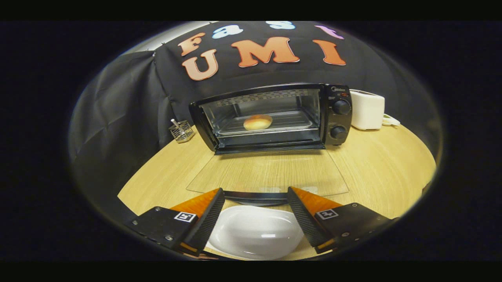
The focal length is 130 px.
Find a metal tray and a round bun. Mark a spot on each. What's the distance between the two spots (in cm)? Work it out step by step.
Metal tray: at (288, 120), depth ≈ 34.6 cm
Round bun: at (259, 122), depth ≈ 32.1 cm
Gap in the image plane ≈ 8.4 cm
Depth gap = 34.6 − 32.1 = 2.5 cm
Distance = √(gap in the image plane² + depth gap²) = √(8.4² + 2.5²) = 8.8 cm
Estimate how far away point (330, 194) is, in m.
0.19
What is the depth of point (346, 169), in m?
0.22
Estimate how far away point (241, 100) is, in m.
0.27
